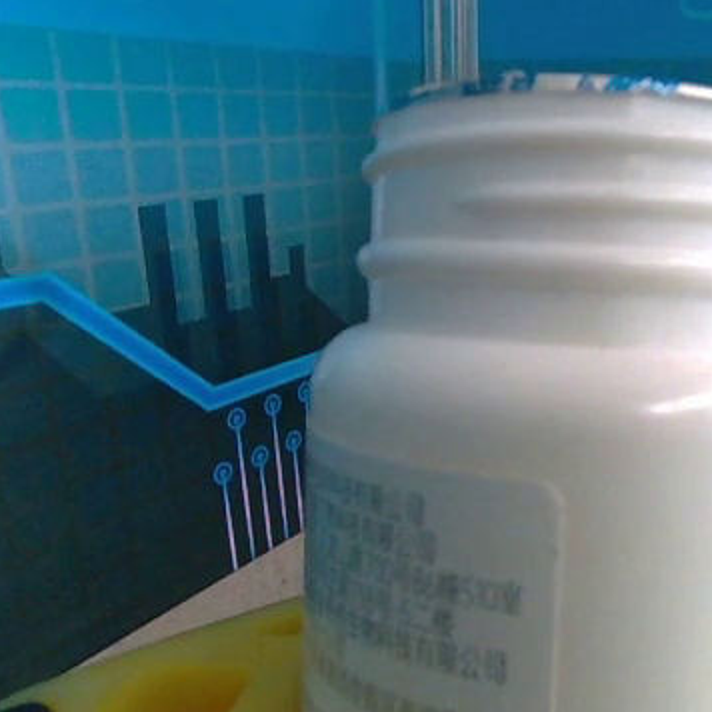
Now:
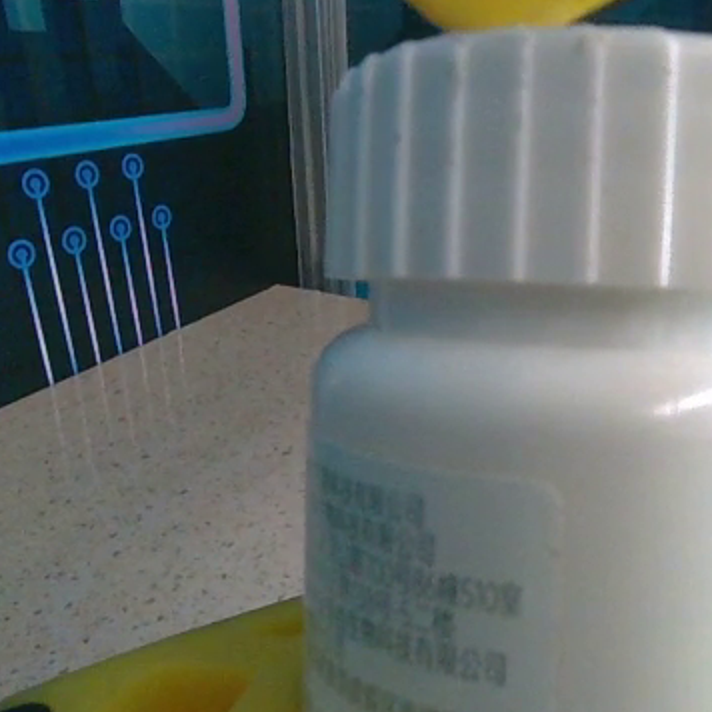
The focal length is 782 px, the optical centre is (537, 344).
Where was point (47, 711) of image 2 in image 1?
on the gripper
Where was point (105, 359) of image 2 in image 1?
[275, 545]
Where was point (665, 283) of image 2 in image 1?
moved
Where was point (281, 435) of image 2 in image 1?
hidden
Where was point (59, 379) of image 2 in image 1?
[241, 565]
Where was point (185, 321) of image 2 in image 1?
hidden
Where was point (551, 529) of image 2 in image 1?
moved
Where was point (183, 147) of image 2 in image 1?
hidden
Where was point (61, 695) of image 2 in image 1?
on the gripper
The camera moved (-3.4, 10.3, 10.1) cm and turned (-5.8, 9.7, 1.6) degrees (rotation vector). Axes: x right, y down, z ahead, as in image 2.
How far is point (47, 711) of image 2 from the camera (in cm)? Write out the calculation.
Same point in image 1: it moves with the camera, so can't triangulate
Depth by eye ~ 6.4 cm
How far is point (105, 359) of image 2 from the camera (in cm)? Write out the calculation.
Same point in image 1: (275, 545)
Lens distortion: small
With the camera's turn undone = (275, 545) rotated by (5.8, -9.7, -1.6) degrees = (130, 483)
Disparity in y = 483 - 359 = 124 px
Pixels from centre = 483 - 344 = 139 px
Depth = (focal length * move down - pixels from centre * move ahead) / disparity = (782 * 10.3 - 139 * 10.1) / 124 = (8054.6 - 1403.9) / 124 = 6650.7 / 124 = 53.6 cm
